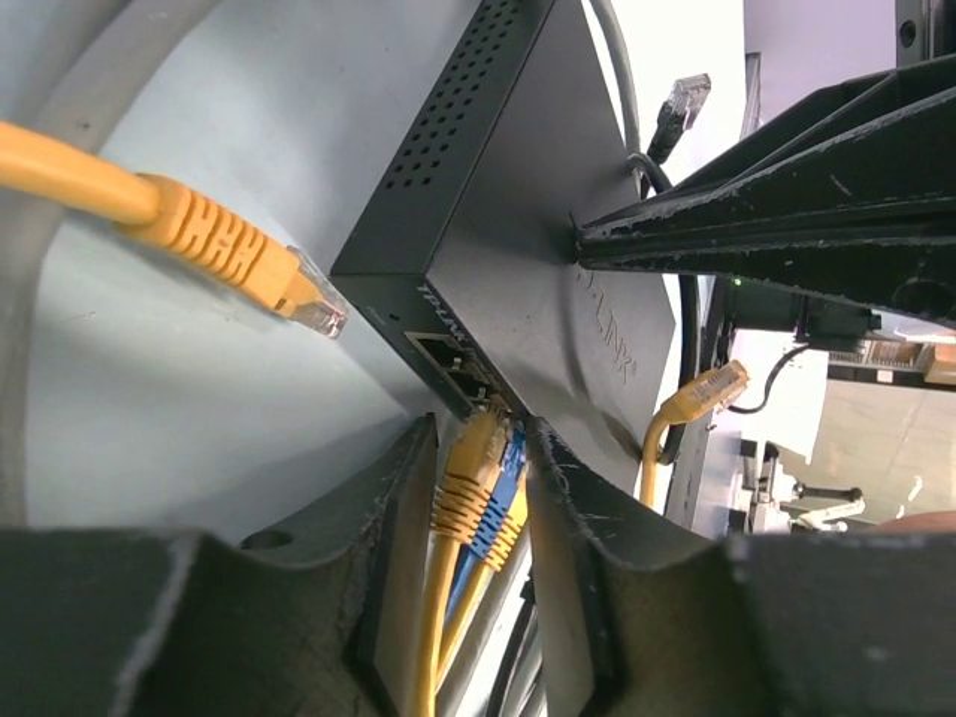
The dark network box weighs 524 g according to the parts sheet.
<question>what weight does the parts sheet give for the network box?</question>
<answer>524 g</answer>
<question>the depth at the yellow plug @ (471,468)? No need to be exact. Don't use digits.</question>
<answer>Fourteen centimetres</answer>
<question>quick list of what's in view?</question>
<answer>A dark TP-Link network box, yellow and blue network cables, a loose dark cable with a clear plug, some grey cables and black gripper parts.</answer>
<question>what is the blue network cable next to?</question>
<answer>It's between yellow network cables, at the port end of the dark box.</answer>
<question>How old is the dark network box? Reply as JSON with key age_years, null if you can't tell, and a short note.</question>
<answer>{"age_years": null, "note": "can't tell the age from the photo"}</answer>
